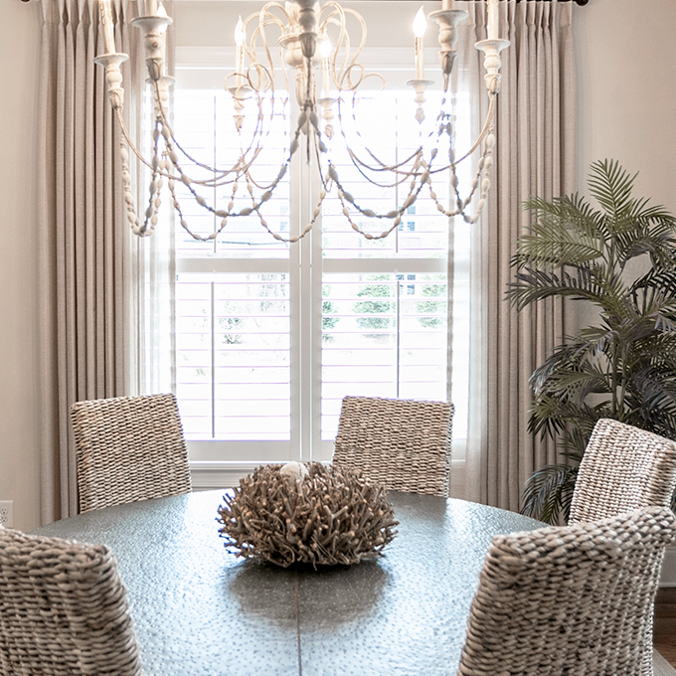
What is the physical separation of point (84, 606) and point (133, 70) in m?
2.94

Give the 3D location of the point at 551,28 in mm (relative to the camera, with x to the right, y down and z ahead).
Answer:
(933, -1359, 3712)

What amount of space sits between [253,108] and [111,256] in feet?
2.92

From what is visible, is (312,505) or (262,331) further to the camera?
(262,331)

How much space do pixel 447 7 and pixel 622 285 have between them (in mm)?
2166

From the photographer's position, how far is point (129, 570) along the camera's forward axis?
6.42 ft

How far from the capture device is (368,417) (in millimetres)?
2982

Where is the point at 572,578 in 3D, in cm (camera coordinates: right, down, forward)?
(34, 34, 126)

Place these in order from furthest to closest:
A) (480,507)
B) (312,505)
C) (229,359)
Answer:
(229,359) → (480,507) → (312,505)

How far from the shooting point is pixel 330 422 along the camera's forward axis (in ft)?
12.8

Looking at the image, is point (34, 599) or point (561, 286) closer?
point (34, 599)

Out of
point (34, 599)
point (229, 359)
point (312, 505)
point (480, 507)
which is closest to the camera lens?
point (34, 599)

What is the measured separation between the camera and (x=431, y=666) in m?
1.51

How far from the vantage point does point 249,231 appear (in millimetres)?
3806

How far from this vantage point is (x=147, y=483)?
114 inches

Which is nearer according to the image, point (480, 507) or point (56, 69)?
point (480, 507)

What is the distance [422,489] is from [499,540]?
1.61 metres

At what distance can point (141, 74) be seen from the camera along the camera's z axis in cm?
364

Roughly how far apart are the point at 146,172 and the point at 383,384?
4.64 ft

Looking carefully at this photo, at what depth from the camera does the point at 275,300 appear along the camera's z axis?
3.85 metres

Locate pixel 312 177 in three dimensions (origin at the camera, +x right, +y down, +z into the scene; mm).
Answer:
(-115, -724, 3807)

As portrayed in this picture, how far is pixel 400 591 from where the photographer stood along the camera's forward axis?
184 centimetres

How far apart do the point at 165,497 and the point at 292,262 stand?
4.90ft
